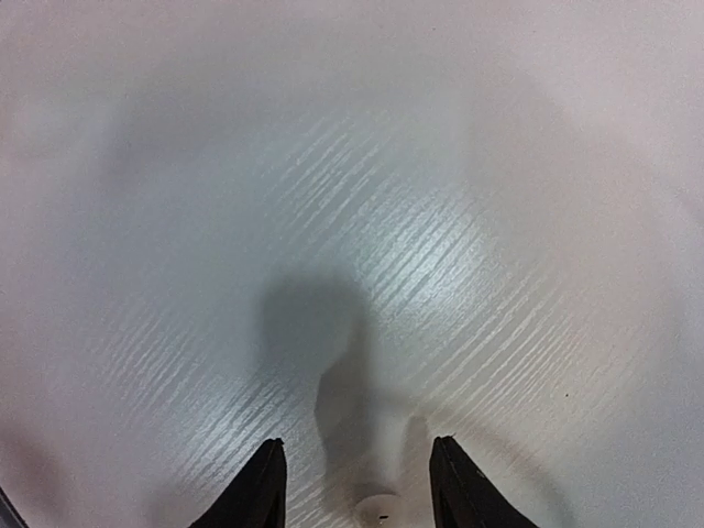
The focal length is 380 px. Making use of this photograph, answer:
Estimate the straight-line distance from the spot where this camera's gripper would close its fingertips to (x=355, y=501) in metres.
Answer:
0.042

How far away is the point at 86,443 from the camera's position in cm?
12.4

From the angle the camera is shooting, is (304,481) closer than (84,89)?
Yes

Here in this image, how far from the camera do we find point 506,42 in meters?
0.134

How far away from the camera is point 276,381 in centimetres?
12.4

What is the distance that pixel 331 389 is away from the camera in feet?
0.402

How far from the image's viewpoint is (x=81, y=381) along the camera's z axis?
127 mm

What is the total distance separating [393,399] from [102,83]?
0.194 meters

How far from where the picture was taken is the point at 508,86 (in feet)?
0.431

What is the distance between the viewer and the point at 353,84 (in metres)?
0.134

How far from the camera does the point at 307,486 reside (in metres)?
0.119

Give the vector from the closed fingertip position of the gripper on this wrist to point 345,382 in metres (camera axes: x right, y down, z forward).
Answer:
(-0.004, -0.012, 0.030)

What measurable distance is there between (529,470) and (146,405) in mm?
149

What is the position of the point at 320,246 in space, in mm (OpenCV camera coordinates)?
(-11, -5, 128)

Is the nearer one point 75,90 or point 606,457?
point 606,457

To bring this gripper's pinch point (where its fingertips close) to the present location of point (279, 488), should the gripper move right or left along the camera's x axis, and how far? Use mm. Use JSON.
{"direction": "left", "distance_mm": 20}

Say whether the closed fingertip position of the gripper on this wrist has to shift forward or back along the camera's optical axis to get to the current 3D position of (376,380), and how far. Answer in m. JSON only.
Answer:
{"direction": "forward", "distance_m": 0.029}

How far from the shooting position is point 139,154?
136 mm

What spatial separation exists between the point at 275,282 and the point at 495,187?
8.5cm

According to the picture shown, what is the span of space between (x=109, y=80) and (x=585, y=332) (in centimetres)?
23.7

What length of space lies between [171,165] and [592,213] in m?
0.167

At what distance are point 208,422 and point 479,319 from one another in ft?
0.343

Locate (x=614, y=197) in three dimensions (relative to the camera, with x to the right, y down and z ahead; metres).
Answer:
(0.105, -0.026, 0.125)

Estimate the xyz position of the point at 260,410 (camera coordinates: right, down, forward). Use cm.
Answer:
(-3.3, 5.2, 12.3)
